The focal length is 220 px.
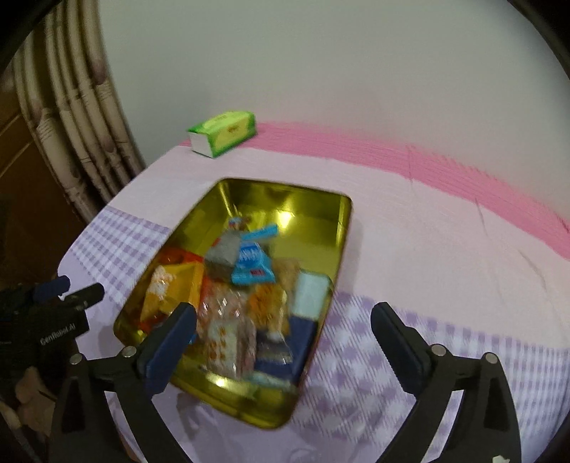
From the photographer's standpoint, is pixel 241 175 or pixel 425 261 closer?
pixel 425 261

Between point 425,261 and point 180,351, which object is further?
point 425,261

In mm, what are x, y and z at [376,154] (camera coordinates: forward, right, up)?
(380, 180, 173)

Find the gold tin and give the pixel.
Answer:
(342, 228)

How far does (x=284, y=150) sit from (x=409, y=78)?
31.1cm

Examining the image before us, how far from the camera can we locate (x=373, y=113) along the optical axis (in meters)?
0.39

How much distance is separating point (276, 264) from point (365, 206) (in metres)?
0.16

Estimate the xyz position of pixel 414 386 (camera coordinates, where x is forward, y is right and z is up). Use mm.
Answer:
(57, 48, -53)

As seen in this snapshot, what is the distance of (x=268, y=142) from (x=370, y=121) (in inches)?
9.17

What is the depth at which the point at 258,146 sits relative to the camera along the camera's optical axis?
43.1 cm

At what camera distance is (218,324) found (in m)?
0.15

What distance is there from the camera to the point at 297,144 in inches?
16.66

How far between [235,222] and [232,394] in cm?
18.7

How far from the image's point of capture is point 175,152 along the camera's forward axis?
0.47m

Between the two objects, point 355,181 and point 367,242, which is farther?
point 355,181

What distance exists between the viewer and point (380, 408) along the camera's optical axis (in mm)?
134

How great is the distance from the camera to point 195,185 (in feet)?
1.18

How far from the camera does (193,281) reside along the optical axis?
20.8cm
